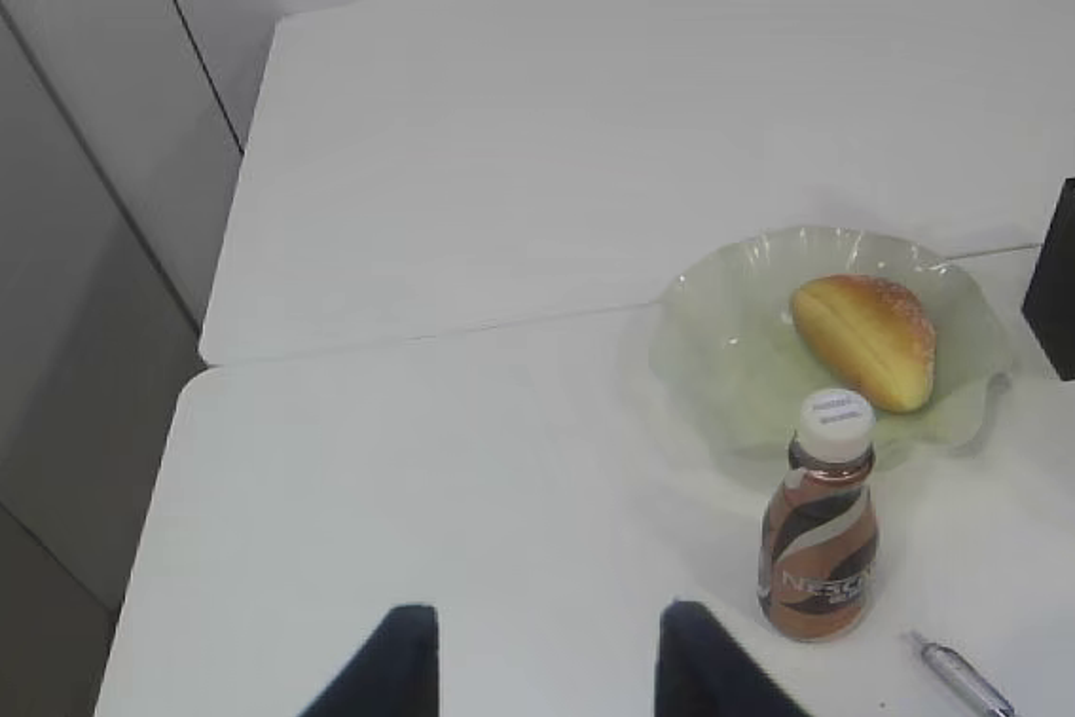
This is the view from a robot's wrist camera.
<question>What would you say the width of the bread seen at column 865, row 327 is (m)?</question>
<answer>Around 0.066 meters, I'd say.</answer>
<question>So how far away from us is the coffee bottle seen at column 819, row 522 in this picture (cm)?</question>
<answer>It's 43.9 centimeters away.</answer>
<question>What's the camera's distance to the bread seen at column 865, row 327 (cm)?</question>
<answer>Estimated at 58.7 centimeters.</answer>
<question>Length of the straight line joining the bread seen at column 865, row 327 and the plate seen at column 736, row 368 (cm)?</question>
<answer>approx 9.3 centimeters</answer>
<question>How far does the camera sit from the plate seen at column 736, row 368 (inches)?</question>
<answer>The depth is 25.5 inches.</answer>
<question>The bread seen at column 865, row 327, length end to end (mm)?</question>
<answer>Looks like 103 millimeters.</answer>
